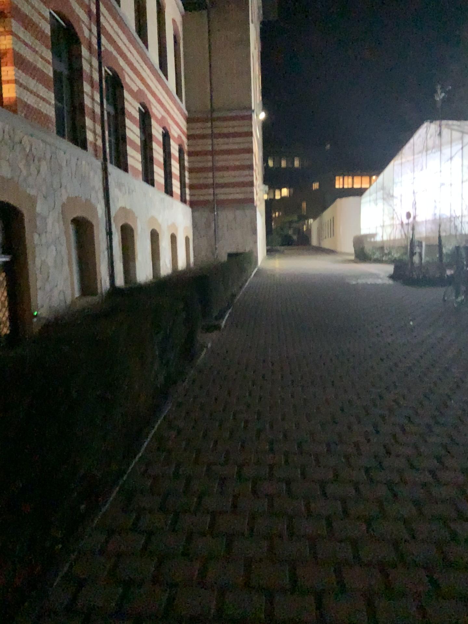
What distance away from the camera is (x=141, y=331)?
427 centimetres

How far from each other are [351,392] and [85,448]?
2.54 meters

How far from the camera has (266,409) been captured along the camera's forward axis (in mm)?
4281

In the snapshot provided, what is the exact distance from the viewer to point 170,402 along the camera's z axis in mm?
4523

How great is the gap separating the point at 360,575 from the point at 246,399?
2.38 m

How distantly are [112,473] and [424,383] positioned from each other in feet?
10.1

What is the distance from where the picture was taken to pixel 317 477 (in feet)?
10.2

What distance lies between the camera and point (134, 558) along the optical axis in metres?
2.34

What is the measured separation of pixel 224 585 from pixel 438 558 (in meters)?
0.97

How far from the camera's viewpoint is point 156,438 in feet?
12.2

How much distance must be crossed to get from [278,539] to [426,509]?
0.84 m

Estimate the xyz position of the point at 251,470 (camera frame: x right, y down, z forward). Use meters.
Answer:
(0.11, 1.02, 3.20)

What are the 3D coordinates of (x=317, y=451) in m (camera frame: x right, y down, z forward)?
(0.56, 0.97, 3.47)

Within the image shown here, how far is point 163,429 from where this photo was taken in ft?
12.8

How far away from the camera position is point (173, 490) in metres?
2.98

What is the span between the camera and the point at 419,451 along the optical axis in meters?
3.44

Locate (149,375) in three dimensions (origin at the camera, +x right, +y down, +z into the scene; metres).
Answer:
(-0.73, 0.61, 4.50)
